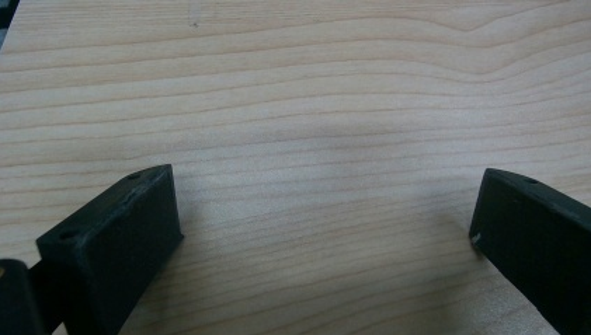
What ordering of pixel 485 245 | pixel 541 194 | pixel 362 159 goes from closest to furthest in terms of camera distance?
1. pixel 541 194
2. pixel 485 245
3. pixel 362 159

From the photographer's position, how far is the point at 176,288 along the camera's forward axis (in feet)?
0.30

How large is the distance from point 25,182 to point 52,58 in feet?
0.18

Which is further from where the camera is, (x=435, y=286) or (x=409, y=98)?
(x=409, y=98)

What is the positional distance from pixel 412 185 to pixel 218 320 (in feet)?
0.24

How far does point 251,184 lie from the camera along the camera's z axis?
104 mm

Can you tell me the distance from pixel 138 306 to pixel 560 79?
177 mm

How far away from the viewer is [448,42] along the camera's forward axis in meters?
0.13

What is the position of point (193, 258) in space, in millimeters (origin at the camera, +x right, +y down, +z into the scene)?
(-32, 28, 94)

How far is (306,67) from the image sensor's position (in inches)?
4.92

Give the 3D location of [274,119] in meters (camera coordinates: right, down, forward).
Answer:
(-0.008, -0.018, 0.114)

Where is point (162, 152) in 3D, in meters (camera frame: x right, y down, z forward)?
(-0.048, -0.006, 0.108)

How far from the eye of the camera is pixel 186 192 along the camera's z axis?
0.10 m

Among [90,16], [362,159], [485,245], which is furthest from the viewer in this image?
[90,16]

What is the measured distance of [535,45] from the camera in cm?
13.2

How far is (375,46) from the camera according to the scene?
0.13 metres

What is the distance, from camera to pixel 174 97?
118mm

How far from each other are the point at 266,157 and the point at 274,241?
0.098 ft

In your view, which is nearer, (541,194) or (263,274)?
(541,194)

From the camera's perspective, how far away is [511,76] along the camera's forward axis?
125mm

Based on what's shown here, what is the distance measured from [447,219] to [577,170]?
54mm

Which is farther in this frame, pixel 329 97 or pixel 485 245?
pixel 329 97

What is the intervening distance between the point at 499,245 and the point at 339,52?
92 mm
